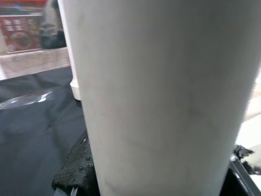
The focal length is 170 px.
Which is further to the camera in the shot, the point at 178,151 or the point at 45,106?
the point at 45,106

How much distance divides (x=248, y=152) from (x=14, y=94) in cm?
49.6

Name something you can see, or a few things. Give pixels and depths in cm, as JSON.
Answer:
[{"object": "leg", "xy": [163, 82], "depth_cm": 4.7}]

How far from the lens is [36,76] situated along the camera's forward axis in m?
0.55

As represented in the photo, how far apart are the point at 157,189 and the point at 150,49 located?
5.1 cm

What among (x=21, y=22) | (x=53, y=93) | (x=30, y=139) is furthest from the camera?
(x=21, y=22)

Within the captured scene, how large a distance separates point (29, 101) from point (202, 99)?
0.41m

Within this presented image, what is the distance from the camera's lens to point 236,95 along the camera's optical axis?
1.98 inches

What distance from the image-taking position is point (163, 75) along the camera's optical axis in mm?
47

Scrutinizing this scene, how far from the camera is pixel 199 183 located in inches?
2.42

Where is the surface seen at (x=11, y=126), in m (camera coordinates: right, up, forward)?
(-0.211, -0.053, 0.288)

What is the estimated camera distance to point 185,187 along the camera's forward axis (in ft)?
0.20

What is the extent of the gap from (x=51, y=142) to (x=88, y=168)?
212 millimetres

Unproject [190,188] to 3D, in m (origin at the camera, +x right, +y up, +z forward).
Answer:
(0.022, -0.034, 0.062)

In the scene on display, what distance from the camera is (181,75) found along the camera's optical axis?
4.7 centimetres

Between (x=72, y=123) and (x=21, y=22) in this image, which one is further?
(x=21, y=22)

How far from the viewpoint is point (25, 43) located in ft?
3.09

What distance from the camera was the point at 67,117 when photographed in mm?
305
